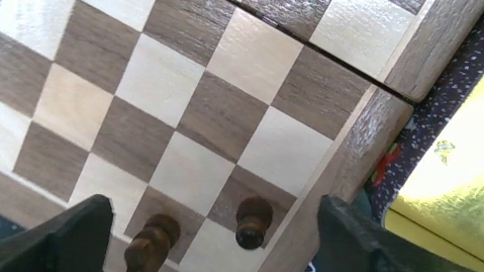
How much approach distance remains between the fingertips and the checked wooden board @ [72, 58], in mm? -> Roughly 71 mm ahead of the tips.
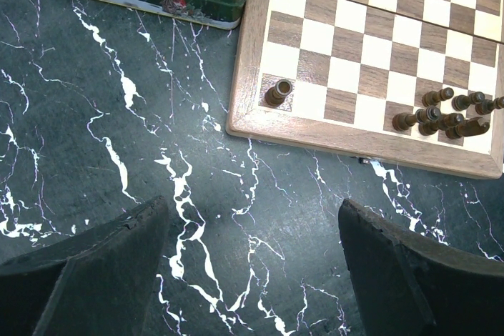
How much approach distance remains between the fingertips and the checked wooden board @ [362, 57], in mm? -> Roughly 185 mm ahead of the tips.
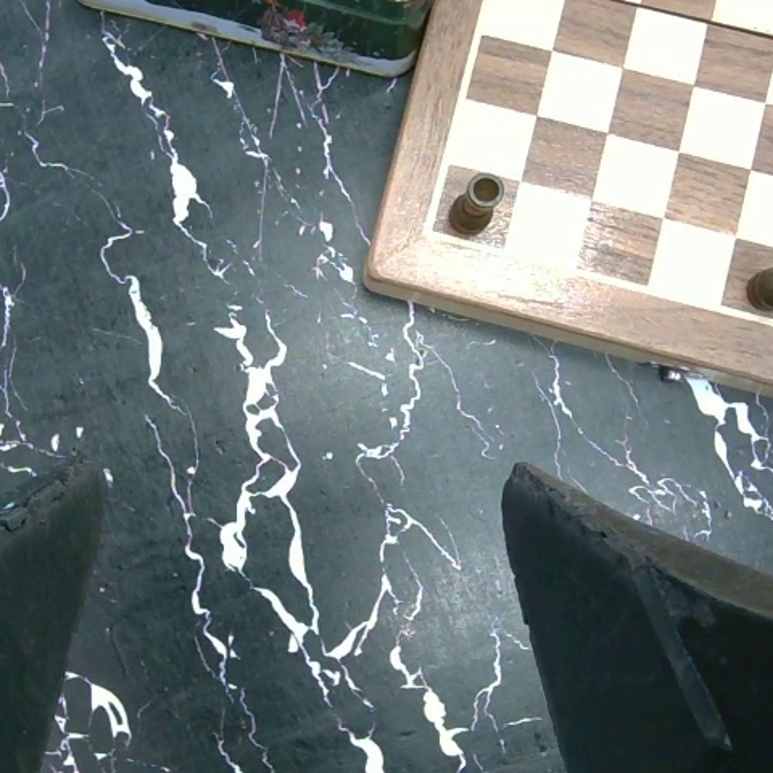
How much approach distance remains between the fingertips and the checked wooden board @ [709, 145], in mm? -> Roughly 183 mm ahead of the tips.
